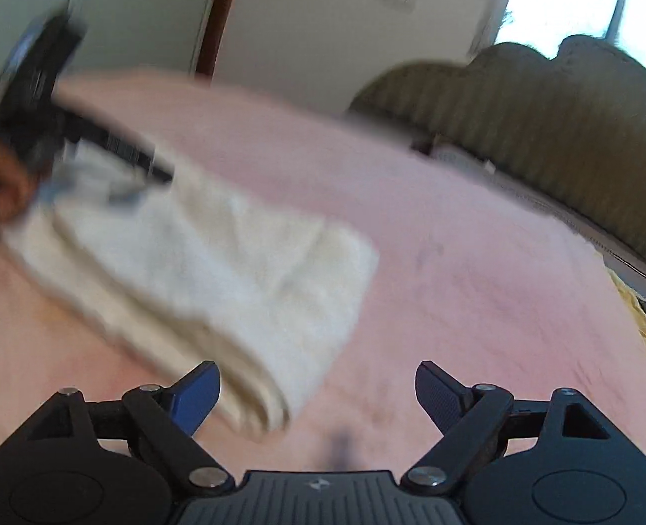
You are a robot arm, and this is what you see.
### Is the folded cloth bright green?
No, it is cream-coloured.

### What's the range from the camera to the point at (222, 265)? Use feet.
0.9 ft

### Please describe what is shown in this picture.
A folded cream-coloured cloth lies on a pink-covered surface, with a black gripper in the foreground, another black device at the left, and a striped, curved-top piece of upholstery in the background.

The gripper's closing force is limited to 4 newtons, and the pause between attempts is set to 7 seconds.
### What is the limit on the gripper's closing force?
The closing force is limited to 4 newtons.

